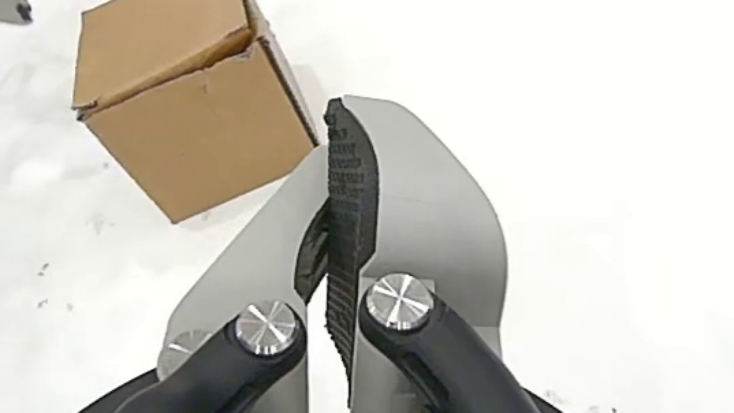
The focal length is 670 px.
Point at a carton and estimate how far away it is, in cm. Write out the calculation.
Location: (186, 80)
Edge pixels: (98, 137), (279, 47)
Size in the image = sqrt((279 - 98)^2 + (137 - 47)^2) = 202 px
Physical size ≈ 8.5 cm
Distance = focal length * physical size / size in the image = 670 * 8.5 / 202 = 28.2 cm
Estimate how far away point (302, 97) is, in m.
0.353
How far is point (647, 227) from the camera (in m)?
0.253
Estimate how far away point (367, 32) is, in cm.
37.4
